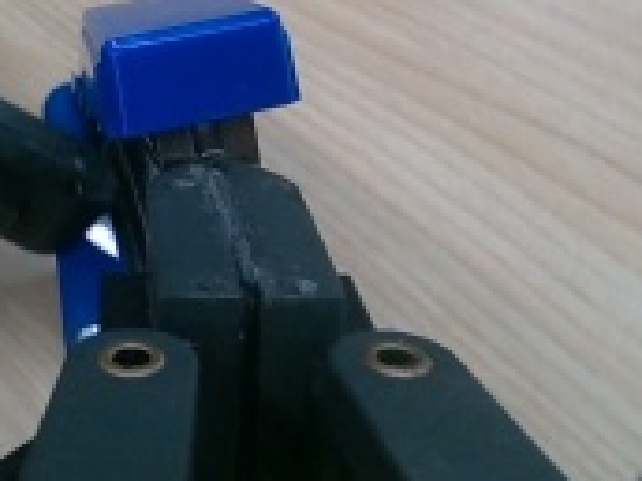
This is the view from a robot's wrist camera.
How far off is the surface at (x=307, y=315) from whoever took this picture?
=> About 7.9 cm.
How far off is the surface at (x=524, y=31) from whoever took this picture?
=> About 26.2 cm.
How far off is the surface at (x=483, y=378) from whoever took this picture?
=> About 18.8 cm.
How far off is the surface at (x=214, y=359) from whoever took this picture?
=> About 7.9 cm.
